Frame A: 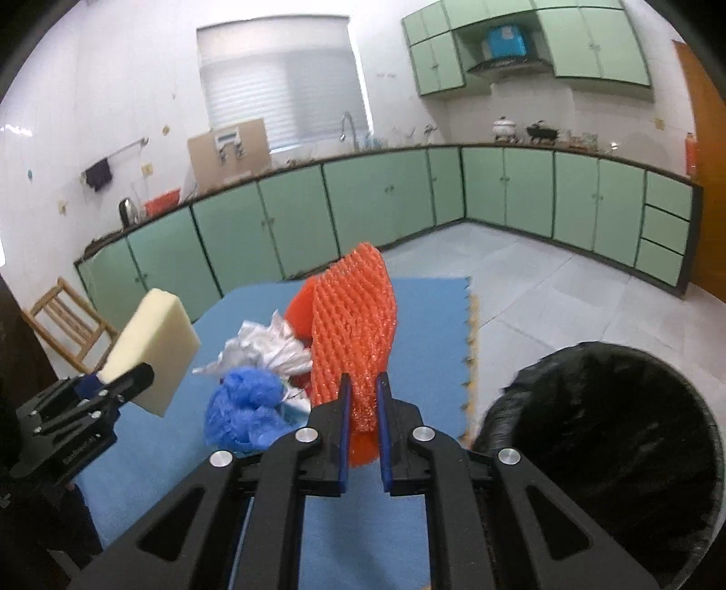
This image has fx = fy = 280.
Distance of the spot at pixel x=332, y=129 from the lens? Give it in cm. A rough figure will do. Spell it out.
Two hundred six centimetres.
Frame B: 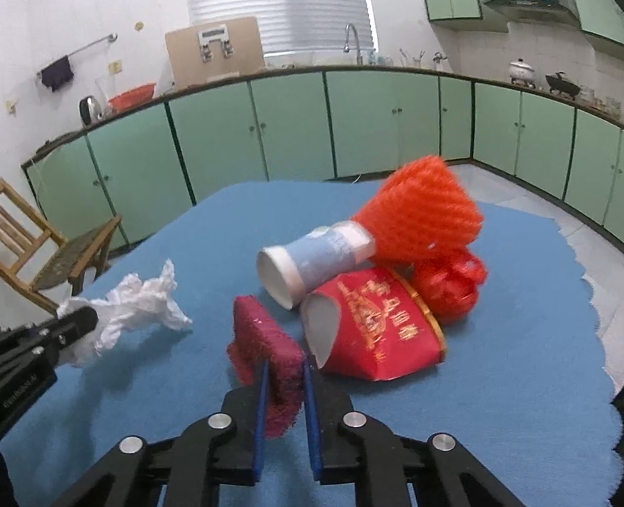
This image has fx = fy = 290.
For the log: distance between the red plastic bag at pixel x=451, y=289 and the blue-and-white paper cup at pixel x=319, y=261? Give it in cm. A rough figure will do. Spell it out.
Ten centimetres.
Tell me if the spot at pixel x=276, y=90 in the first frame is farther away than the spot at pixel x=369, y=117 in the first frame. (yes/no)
No.
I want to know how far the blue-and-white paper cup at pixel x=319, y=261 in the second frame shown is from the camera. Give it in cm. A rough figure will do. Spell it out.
Twenty-one centimetres.
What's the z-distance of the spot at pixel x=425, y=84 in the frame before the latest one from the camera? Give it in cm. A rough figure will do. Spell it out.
Two hundred thirteen centimetres.
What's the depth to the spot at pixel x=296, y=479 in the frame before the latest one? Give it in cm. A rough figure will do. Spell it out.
Six centimetres.
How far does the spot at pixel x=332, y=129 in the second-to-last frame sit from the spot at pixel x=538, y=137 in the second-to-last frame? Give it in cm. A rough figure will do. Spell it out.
One hundred seventy-seven centimetres.
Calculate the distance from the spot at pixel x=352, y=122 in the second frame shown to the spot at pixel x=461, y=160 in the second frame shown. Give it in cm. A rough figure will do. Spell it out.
One hundred sixteen centimetres.
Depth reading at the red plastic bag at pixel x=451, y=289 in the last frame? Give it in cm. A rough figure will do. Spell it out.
Nineteen centimetres.
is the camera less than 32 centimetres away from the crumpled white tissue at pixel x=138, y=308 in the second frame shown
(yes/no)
Yes.
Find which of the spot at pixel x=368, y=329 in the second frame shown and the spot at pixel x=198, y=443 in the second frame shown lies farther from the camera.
The spot at pixel x=368, y=329 in the second frame shown.
